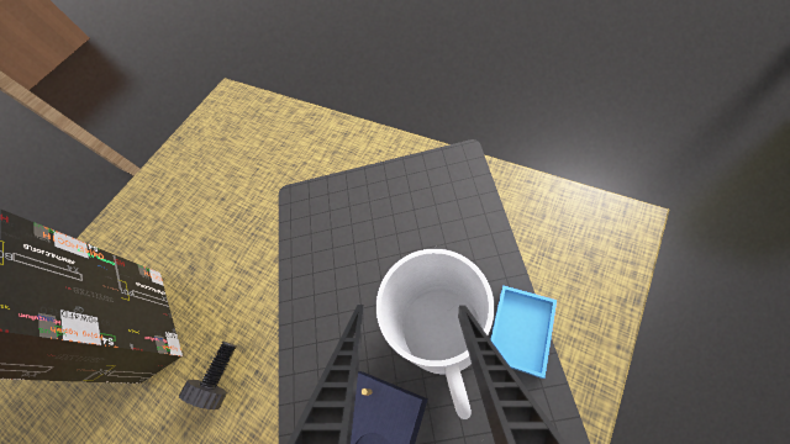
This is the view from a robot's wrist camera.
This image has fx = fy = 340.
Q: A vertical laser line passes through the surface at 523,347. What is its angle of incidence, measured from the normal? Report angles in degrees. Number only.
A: 0
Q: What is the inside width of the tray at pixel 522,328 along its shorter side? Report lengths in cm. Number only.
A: 4
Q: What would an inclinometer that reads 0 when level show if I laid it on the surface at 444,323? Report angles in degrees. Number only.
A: 0
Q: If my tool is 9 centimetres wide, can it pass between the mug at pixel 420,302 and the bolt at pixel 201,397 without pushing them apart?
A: Yes
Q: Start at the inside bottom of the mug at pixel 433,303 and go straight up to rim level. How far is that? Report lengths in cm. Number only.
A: 10
